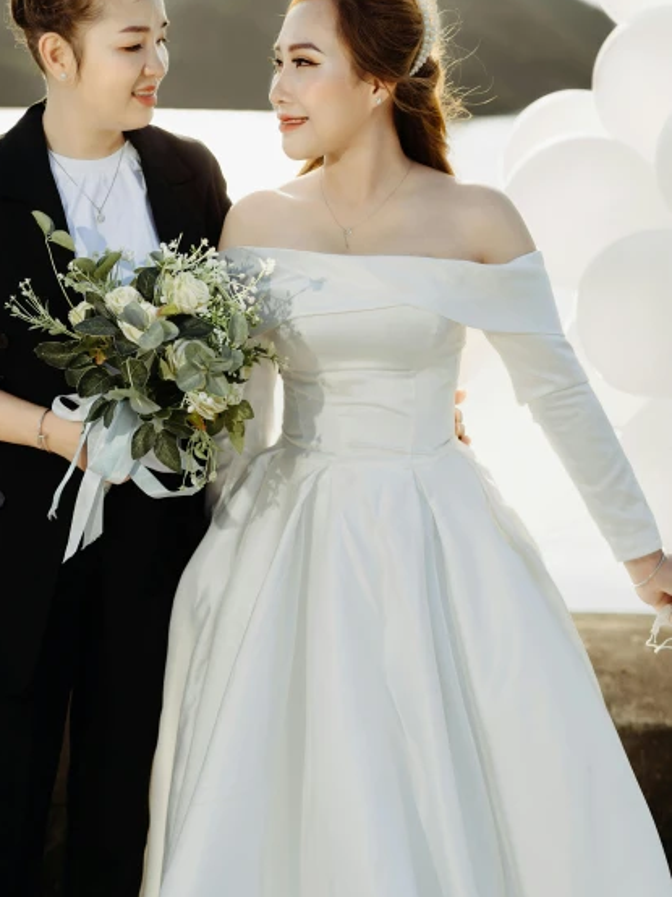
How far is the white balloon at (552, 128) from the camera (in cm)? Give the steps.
Endpoints: (503, 166), (602, 123)
Real span: about 22.1 cm
Apparent span = sqrt((602 - 503)^2 + (166 - 123)^2) = 108 px
Focal length: about 1310 px
Depth = focal length * real span / apparent span = 1310 * 22.1 / 108 = 268.1 cm
